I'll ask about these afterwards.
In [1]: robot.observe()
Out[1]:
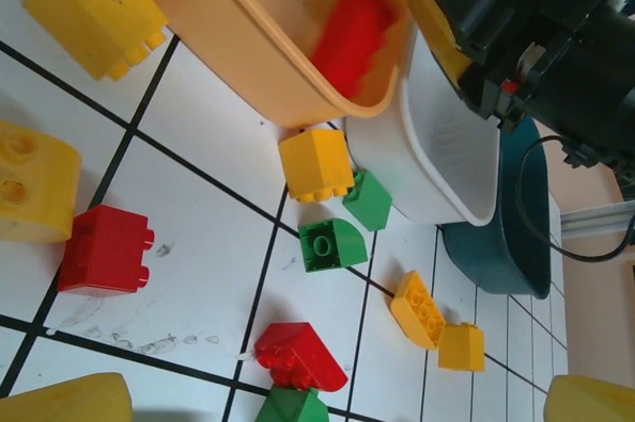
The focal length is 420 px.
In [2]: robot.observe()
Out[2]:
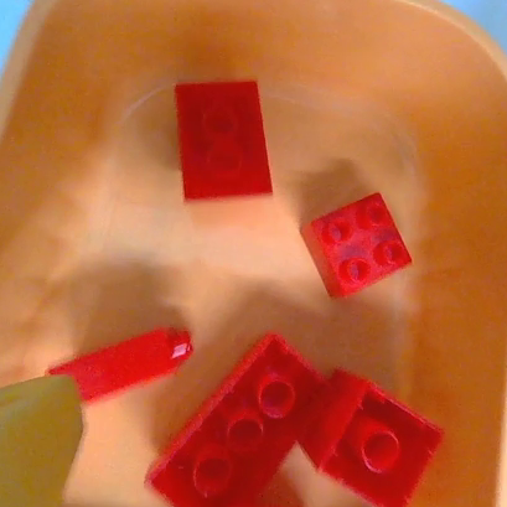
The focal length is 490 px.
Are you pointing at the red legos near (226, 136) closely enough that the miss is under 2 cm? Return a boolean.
False
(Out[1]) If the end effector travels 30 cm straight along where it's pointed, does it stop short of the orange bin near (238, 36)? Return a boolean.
False
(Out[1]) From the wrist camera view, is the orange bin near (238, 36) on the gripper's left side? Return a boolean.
True
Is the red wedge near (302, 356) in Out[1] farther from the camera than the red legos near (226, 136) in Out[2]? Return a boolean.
True
